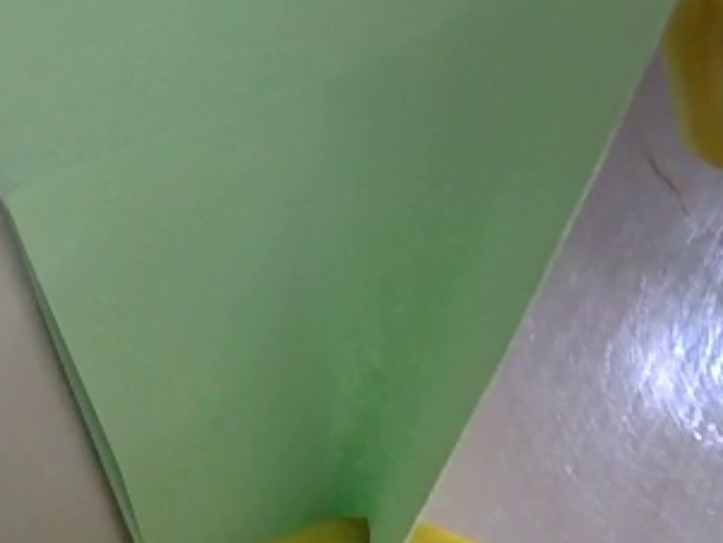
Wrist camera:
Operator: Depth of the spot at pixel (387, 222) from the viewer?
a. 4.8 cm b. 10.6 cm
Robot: b.
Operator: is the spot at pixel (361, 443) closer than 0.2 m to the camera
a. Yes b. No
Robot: a.
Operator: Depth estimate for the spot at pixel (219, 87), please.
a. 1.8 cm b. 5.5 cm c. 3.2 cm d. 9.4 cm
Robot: d.
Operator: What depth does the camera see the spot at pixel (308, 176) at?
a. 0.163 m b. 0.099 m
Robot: b.
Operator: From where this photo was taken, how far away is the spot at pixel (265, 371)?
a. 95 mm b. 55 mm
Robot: a.
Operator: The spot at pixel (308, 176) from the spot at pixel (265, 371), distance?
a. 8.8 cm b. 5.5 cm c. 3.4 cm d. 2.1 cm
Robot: d.
